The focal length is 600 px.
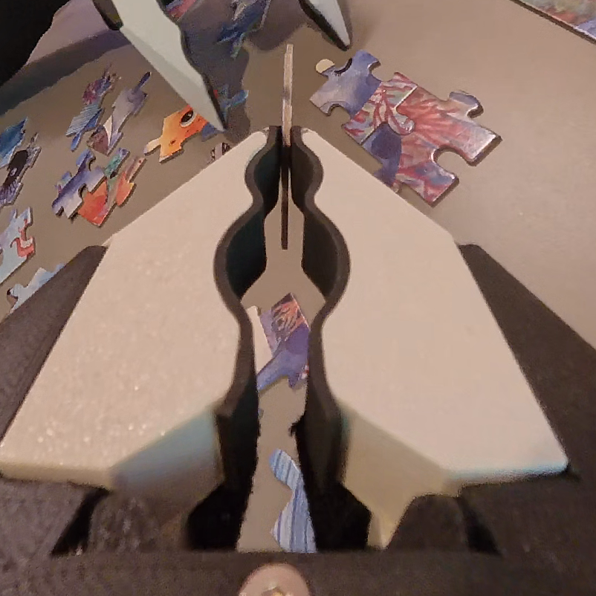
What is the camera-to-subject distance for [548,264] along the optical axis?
0.596ft

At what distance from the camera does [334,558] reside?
0.058 m

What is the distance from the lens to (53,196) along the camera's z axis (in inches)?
14.77

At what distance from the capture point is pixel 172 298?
86mm

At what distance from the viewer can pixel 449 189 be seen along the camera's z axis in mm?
209

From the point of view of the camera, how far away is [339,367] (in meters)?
0.078
